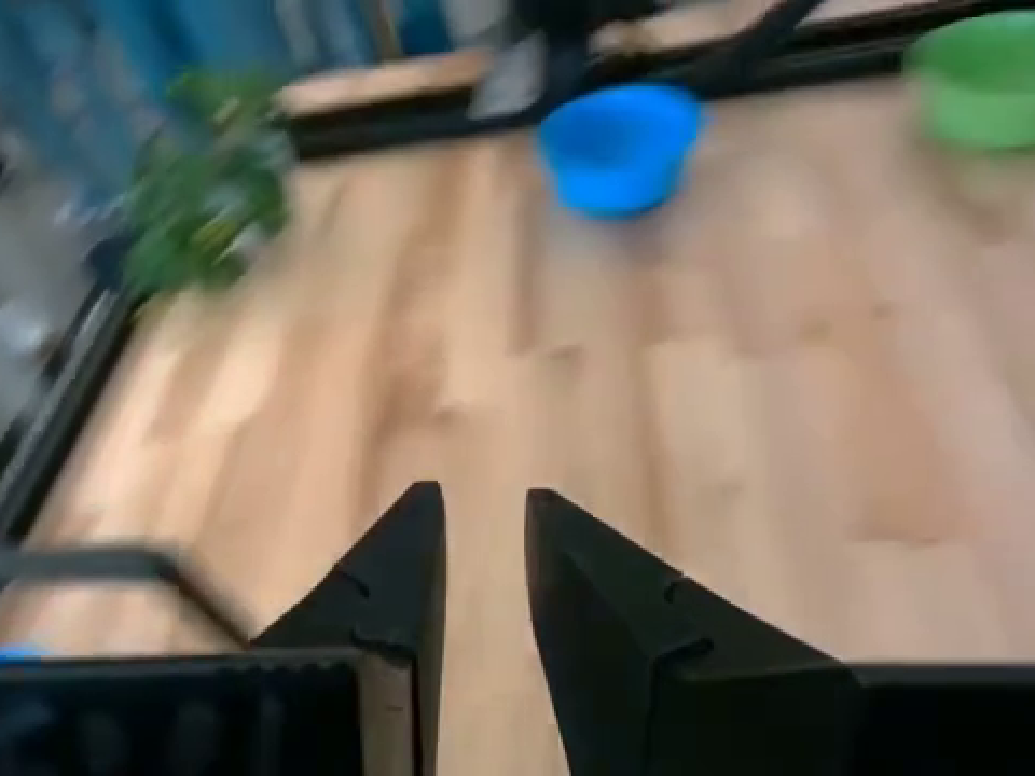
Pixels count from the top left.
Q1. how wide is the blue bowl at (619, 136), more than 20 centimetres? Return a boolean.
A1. false

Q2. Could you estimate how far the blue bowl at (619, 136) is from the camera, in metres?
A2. Close to 0.554 metres.

